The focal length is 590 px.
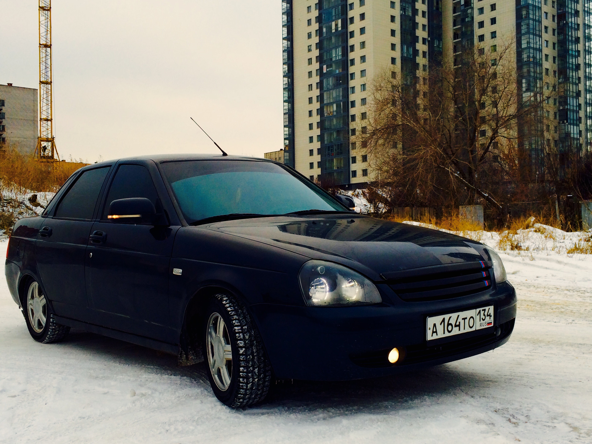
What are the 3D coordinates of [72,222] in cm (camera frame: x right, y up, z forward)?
(-189, 0, 501)

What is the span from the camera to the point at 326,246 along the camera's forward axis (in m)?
3.32

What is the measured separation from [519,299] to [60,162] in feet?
65.6

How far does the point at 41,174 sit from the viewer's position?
22.1 meters

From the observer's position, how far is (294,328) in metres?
3.11

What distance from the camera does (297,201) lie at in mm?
4531

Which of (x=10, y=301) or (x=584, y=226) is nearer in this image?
(x=10, y=301)

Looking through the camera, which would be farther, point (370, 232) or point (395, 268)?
point (370, 232)

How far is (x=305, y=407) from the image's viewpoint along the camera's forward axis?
11.2ft

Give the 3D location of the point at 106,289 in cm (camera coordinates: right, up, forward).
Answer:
(-140, -50, 438)

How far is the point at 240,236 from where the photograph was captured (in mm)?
3547

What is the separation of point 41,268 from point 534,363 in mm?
4126

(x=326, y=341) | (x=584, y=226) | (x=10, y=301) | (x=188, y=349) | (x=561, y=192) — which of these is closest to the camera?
(x=326, y=341)

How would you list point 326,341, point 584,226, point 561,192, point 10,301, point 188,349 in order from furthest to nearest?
1. point 561,192
2. point 584,226
3. point 10,301
4. point 188,349
5. point 326,341

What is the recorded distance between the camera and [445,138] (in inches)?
900

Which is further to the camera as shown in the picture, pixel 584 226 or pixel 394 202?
pixel 394 202

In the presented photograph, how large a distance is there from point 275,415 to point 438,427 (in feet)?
2.89

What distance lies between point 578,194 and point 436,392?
19909 mm

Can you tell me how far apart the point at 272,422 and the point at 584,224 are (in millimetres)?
16288

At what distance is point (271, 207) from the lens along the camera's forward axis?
14.1ft

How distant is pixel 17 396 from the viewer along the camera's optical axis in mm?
3730

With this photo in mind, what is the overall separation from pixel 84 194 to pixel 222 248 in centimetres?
220

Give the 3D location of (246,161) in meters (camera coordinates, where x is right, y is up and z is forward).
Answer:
(-0.40, 0.49, 4.79)
